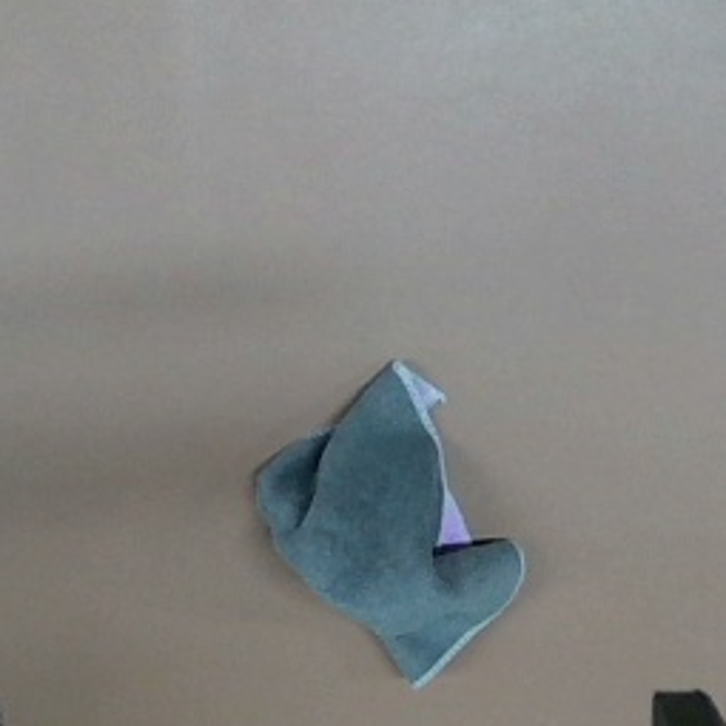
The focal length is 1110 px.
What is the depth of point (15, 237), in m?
0.621
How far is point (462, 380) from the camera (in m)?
0.649
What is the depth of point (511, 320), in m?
0.643
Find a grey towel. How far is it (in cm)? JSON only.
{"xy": [357, 502], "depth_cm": 60.6}
